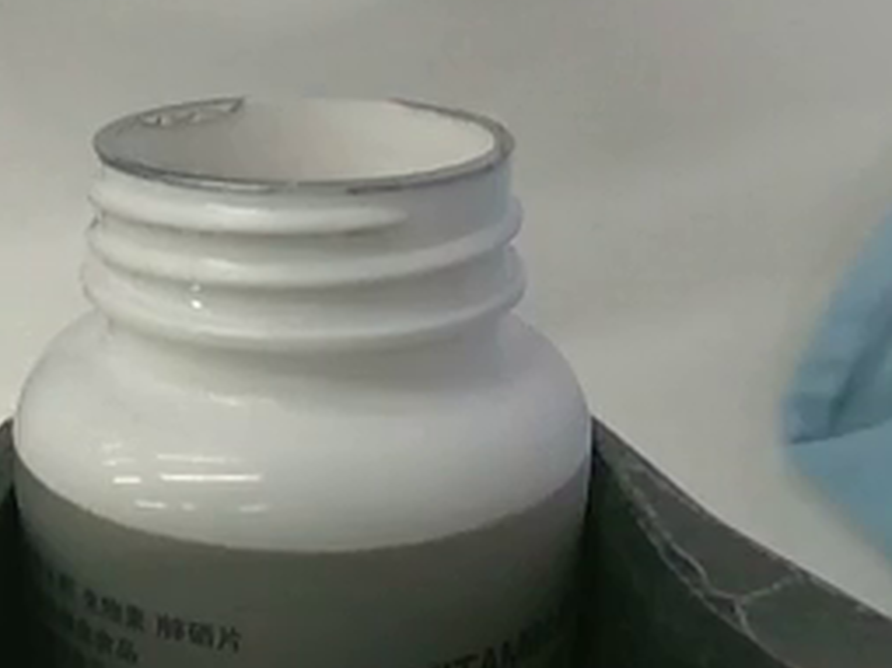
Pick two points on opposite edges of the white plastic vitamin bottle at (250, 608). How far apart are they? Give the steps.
Physical size ≈ 4.5 cm
Opposite edges: (29, 608), (575, 608)
Apparent size = 575 - 29 = 546 px
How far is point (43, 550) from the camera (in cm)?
10.9
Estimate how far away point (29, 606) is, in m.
0.116
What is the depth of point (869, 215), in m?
0.400
